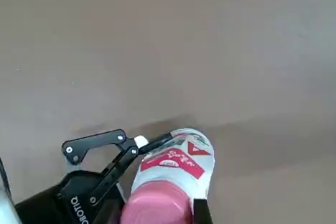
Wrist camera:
Q1. Depth of the pink cap at (157, 221) from the viewer, in cm? Format: JSON
A1. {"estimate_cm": 14.1}

